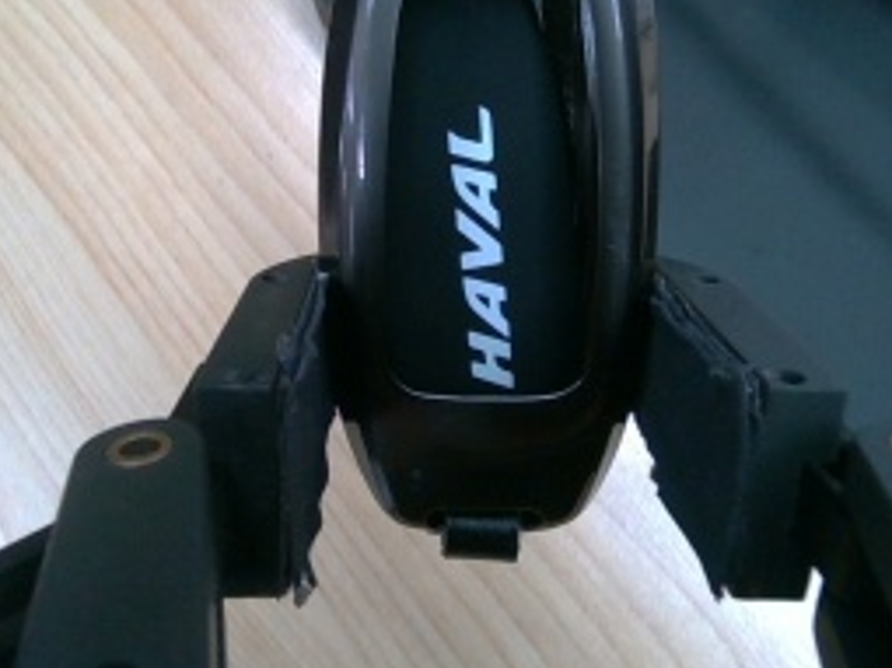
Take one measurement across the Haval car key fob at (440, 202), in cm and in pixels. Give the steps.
Physical span ≈ 3.9 cm
Endpoints: (323, 202), (652, 202)
Span in pixels = 652 - 323 = 329 px
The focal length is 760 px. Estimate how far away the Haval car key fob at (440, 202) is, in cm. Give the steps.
Depth = focal length * physical span / span in pixels = 760 * 3.9 / 329 = 9.0 cm
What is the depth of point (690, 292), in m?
0.090
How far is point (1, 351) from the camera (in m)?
0.243
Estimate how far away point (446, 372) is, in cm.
9.2
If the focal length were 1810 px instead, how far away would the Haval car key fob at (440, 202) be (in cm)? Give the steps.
Depth = focal length * physical span / span in pixels = 1810 * 3.9 / 329 = 21.5 cm
